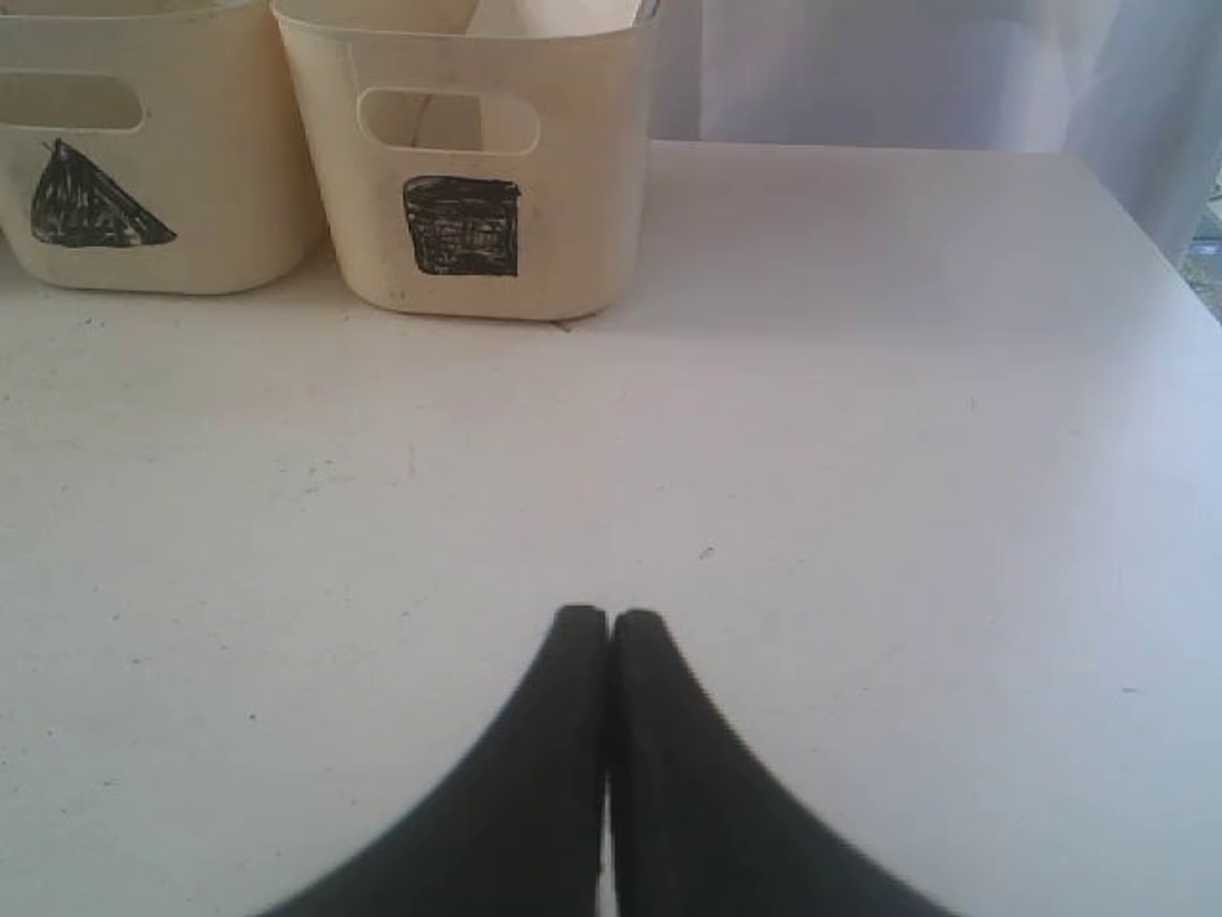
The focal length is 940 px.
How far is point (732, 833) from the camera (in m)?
0.065
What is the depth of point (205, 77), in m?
0.427
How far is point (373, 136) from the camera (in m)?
0.425
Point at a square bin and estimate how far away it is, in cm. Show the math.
Location: (478, 213)
Edge pixels: (314, 160), (646, 160)
Span in pixels = 646 - 314 = 332 px
Real span ≈ 15.8 cm
Distance = focal length * real span / span in pixels = 940 * 15.8 / 332 = 44.7 cm
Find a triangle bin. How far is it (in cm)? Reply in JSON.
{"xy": [172, 190], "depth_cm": 46.1}
